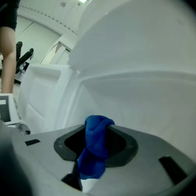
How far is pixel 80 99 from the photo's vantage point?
0.122m

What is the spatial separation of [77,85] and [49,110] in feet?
0.288

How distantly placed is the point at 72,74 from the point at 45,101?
0.441 feet

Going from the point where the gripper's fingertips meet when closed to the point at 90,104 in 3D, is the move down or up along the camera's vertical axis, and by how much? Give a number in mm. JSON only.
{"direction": "up", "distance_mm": 35}

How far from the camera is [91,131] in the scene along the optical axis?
8.9cm

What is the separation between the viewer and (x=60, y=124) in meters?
0.107

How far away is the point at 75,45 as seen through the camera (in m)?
0.061

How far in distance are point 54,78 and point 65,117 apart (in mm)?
128

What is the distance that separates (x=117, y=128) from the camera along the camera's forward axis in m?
0.089

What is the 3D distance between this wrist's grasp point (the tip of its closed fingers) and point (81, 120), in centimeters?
3.5

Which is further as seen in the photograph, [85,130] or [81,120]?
[81,120]

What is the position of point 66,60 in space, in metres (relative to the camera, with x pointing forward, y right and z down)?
(0.466, -0.311, -0.376)

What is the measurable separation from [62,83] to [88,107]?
0.276ft

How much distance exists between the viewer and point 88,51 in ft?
0.226

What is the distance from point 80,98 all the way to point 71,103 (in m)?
0.022

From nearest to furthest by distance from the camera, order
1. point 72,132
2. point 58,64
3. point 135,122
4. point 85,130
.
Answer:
point 72,132 < point 85,130 < point 135,122 < point 58,64

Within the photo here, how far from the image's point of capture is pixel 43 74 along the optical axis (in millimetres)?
155

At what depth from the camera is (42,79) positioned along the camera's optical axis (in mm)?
163

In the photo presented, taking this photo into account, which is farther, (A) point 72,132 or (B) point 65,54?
(B) point 65,54

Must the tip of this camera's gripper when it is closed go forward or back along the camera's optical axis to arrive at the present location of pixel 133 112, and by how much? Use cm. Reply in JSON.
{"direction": "forward", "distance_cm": 5.6}

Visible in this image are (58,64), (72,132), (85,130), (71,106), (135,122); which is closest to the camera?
(72,132)

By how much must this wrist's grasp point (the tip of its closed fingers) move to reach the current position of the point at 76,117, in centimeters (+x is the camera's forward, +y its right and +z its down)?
(1.5, -3.5, -0.7)

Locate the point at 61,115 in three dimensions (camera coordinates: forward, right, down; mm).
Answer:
(110, -80, 38)

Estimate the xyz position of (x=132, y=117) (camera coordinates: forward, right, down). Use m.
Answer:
(0.164, 0.110, 0.062)

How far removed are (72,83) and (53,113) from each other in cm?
8.1

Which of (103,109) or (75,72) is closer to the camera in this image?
(75,72)

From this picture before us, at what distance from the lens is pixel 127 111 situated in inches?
6.83
